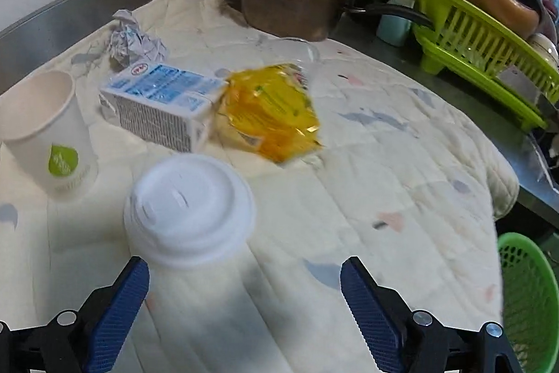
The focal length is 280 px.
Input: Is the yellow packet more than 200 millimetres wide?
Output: no
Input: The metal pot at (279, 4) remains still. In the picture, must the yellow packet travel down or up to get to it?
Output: up
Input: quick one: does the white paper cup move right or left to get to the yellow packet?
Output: right
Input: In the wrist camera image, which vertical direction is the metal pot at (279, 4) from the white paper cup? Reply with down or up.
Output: up
